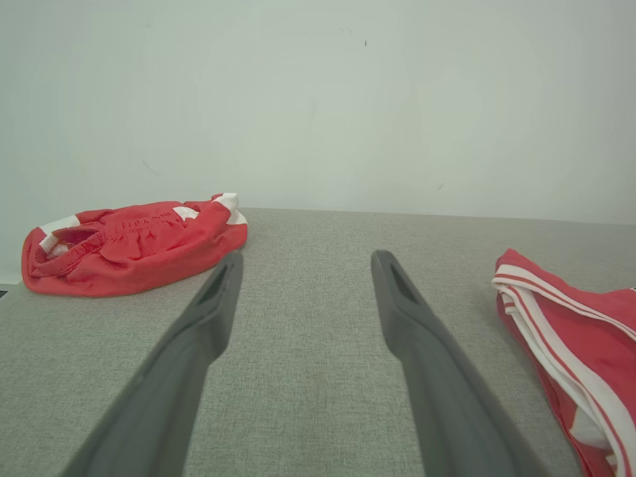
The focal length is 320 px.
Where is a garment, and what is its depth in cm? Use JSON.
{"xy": [106, 252], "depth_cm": 31.1}
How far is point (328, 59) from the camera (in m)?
0.555
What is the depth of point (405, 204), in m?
0.671
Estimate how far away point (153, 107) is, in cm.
59.1
